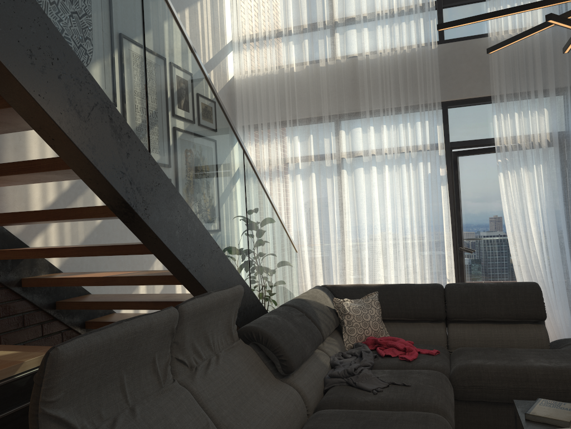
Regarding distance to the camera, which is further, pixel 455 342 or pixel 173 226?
pixel 455 342

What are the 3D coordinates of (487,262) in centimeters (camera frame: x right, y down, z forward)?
(220, 52, 539)

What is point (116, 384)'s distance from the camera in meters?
1.59

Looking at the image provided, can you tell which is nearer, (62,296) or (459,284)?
(62,296)

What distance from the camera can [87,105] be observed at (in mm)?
1682

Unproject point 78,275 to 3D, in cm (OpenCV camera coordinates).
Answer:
(-118, 35, 281)

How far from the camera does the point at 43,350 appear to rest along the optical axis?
2291mm

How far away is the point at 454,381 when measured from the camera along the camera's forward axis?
9.25ft

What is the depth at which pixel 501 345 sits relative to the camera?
10.9 feet

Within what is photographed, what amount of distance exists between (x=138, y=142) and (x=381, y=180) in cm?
370

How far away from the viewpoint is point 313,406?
247cm

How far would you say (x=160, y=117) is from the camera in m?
2.20

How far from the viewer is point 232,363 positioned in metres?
2.24

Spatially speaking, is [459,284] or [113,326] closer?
[113,326]

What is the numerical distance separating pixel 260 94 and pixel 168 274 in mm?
3618

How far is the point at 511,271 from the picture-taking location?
5.28 metres

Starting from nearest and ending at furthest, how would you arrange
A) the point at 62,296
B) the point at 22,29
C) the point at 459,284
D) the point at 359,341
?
the point at 22,29 < the point at 62,296 < the point at 359,341 < the point at 459,284

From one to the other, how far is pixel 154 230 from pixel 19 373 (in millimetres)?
845

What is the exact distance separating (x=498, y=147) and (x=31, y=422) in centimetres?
483

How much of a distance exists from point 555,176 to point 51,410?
189 inches

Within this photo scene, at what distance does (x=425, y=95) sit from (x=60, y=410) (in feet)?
15.8

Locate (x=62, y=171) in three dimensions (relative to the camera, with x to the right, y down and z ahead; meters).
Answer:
(-0.84, -0.16, 1.87)

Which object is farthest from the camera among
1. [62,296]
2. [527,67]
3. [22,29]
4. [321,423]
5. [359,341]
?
[527,67]
